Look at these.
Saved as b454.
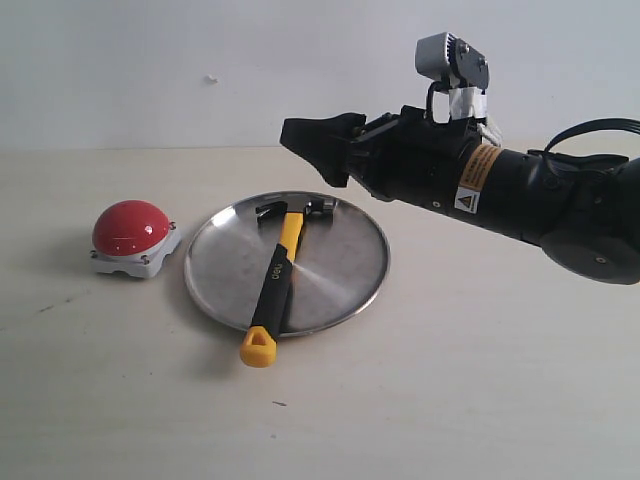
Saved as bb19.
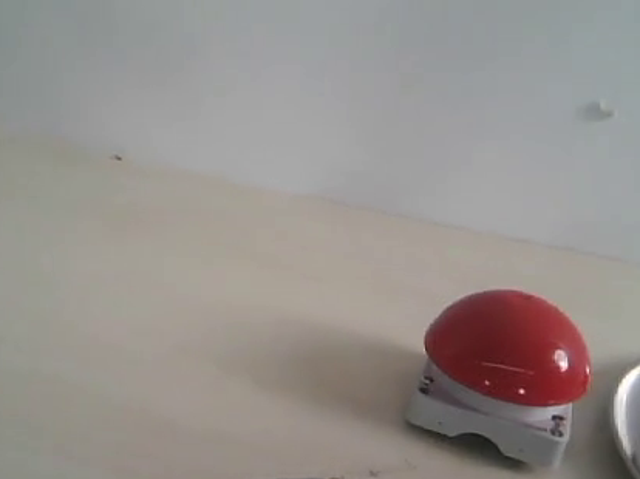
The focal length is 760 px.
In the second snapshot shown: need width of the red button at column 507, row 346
8.7 cm
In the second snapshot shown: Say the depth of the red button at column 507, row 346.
40.6 cm
